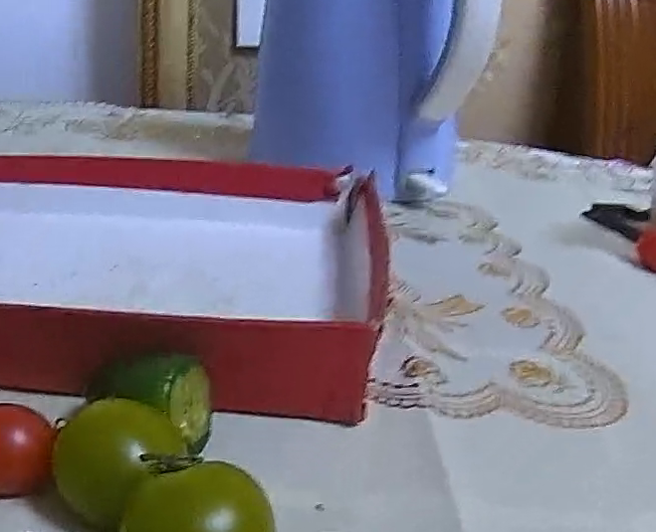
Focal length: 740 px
The depth of the spot at pixel (135,129) exceeds that of the tray at (10,333) by 430 mm.
The depth of the spot at pixel (380,299) exceeds that of the spot at pixel (380,473) by 45 mm.
The depth of the spot at pixel (225,143) exceeds that of the spot at pixel (330,45) by 148 mm.
